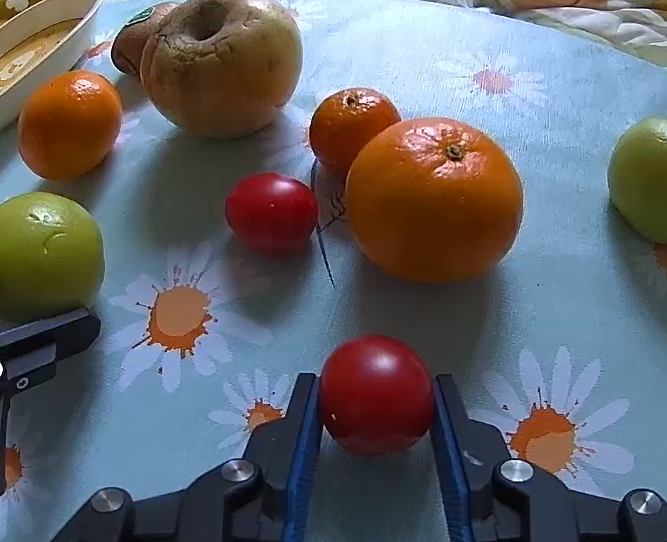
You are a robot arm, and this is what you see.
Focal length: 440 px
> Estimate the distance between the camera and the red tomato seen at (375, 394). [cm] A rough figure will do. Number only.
10
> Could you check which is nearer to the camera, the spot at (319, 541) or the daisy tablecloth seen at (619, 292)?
spot at (319, 541)
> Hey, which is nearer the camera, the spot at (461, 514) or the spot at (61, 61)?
spot at (461, 514)
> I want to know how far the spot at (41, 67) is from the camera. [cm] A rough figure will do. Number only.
22
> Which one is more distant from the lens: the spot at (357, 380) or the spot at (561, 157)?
spot at (561, 157)
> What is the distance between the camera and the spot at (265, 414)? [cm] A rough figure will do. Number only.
13
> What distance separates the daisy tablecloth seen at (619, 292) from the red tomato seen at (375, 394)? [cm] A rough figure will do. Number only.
11
